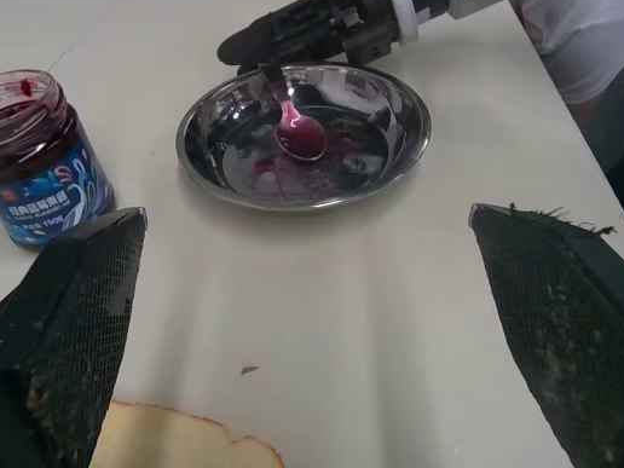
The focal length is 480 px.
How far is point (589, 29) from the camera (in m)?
0.705
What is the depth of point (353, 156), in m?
0.264
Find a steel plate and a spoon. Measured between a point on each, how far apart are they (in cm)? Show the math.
Steel plate: at (392, 148), depth ≈ 25.8 cm
Spoon: at (294, 119), depth ≈ 27.4 cm
Gap in the image plane ≈ 5.5 cm
Depth gap = 27.4 - 25.8 = 1.6 cm
Total distance = √(gap in the image plane² + depth gap²) = √(5.5² + 1.6²) = 5.7 cm
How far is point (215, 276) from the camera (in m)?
0.218
